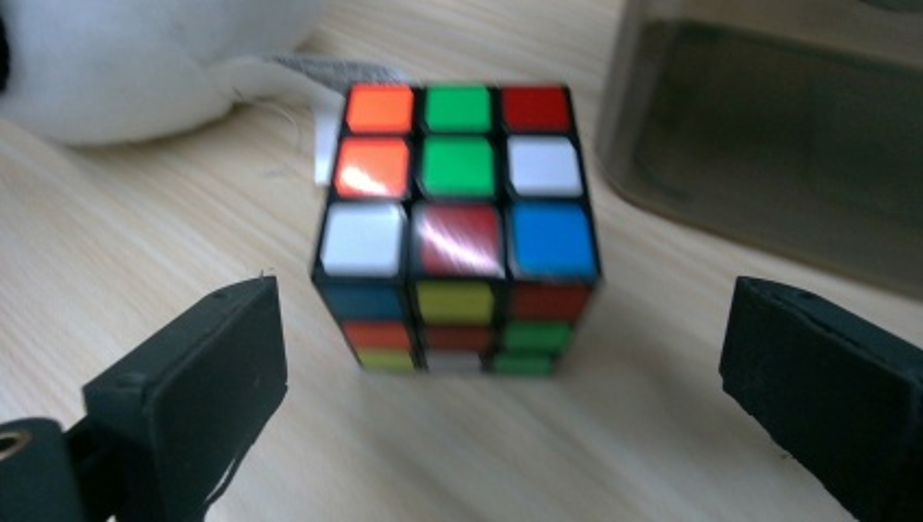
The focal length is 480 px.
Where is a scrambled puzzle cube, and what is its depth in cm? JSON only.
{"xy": [456, 272], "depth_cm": 9.1}
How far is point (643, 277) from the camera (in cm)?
15.4
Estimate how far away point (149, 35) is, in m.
0.136
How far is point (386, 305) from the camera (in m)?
0.101
